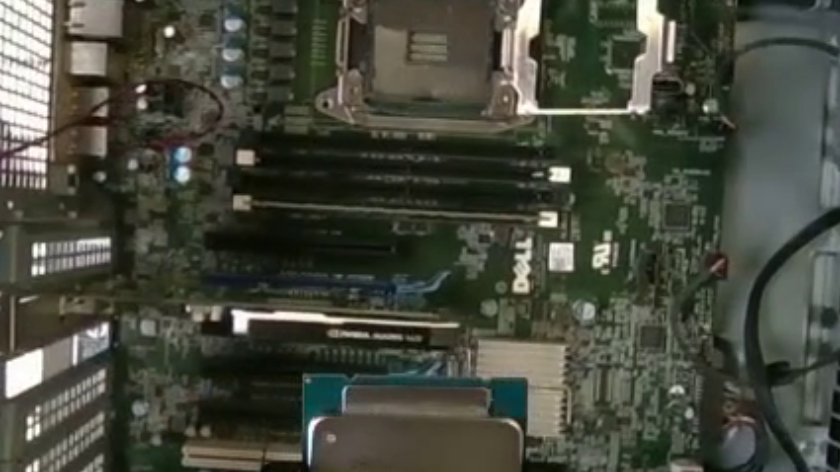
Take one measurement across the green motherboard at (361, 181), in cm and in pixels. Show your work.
Real size ≈ 29.0 cm
Opposite edges: (112, 178), (722, 187)
Size in pixels = √((722 - 112)² + (187 - 178)²) = 610 px
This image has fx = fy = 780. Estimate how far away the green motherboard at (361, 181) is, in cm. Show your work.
Distance from the camera = focal length · real size / size in pixels = 780 · 29.0 / 610 = 37.1 cm
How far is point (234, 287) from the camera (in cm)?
37.4
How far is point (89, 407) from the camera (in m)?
0.349
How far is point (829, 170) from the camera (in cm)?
38.2
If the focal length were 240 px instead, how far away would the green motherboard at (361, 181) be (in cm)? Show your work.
Distance from the camera = focal length · real size / size in pixels = 240 · 29.0 / 610 = 11.4 cm
